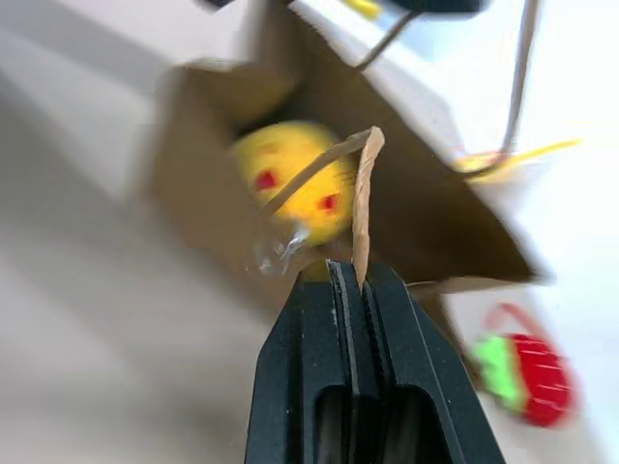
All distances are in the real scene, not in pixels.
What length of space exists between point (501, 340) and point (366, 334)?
1.237 ft

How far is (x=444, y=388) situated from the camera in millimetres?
58

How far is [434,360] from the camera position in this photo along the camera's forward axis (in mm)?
62

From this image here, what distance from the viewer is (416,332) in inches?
2.56

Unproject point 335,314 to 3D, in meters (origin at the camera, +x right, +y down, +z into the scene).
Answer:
(0.005, 0.015, 0.068)

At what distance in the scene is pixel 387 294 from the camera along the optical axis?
0.072 meters

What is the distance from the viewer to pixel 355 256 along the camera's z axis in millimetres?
83

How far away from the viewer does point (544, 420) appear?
1.188 feet

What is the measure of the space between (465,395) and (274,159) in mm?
169

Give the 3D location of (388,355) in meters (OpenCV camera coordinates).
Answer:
(0.013, 0.020, 0.061)

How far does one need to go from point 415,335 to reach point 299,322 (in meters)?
0.020

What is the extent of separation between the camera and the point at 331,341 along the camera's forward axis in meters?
0.063

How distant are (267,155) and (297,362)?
0.161 metres

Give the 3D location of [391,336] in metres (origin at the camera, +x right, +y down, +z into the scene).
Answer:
(0.014, 0.017, 0.063)

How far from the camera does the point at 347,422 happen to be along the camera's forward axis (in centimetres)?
6.0

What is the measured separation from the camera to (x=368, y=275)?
0.077m

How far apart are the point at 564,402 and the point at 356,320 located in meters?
0.405
